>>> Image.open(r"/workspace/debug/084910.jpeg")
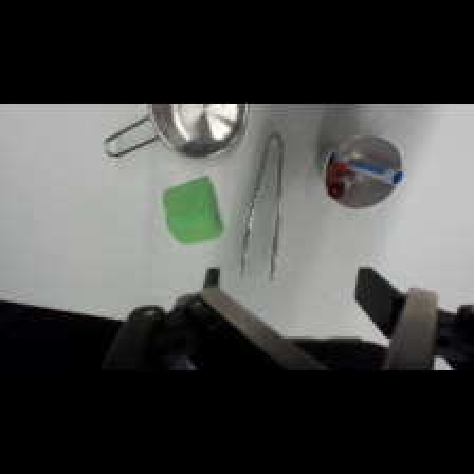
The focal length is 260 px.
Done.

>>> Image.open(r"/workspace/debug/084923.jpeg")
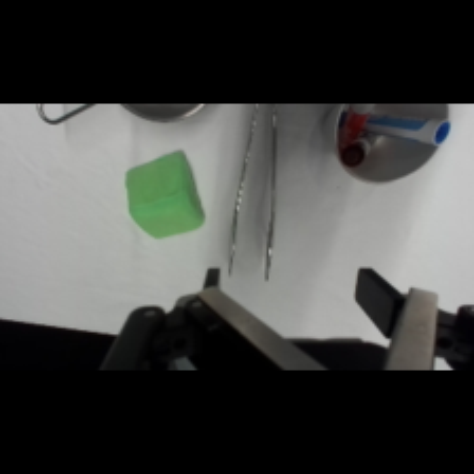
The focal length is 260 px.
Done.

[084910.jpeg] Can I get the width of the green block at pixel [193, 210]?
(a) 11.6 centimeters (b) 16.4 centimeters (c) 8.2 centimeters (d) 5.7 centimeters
c
